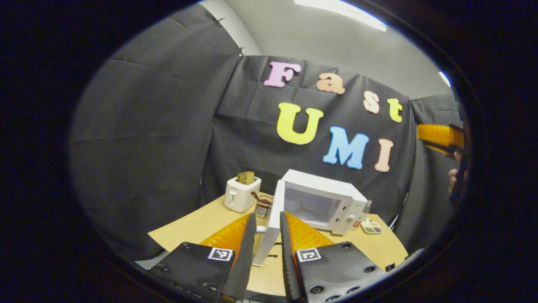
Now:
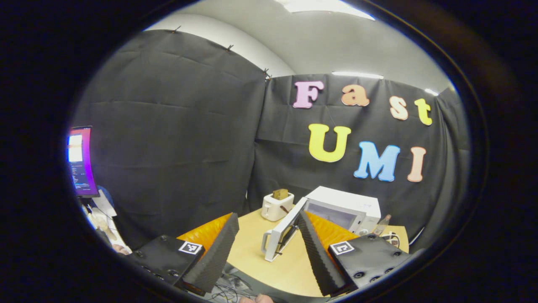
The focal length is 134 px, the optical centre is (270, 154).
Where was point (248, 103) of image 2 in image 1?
[215, 73]
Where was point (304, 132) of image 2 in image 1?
[272, 110]
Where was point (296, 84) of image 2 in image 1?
[272, 63]
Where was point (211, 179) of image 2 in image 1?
[161, 159]
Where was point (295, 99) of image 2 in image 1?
[267, 77]
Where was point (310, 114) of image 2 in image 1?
[281, 93]
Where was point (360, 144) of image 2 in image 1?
[331, 128]
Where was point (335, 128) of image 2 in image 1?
[307, 110]
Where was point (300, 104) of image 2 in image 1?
[272, 82]
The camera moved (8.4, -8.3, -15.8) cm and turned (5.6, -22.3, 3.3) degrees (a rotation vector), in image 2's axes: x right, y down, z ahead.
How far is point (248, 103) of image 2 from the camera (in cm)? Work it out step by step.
Match in image 1: (215, 73)
Lens distortion: too large to triangulate
Estimated depth ≈ 111.4 cm
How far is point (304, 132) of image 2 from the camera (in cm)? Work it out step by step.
Match in image 1: (272, 110)
Lens distortion: too large to triangulate
Estimated depth ≈ 107.3 cm
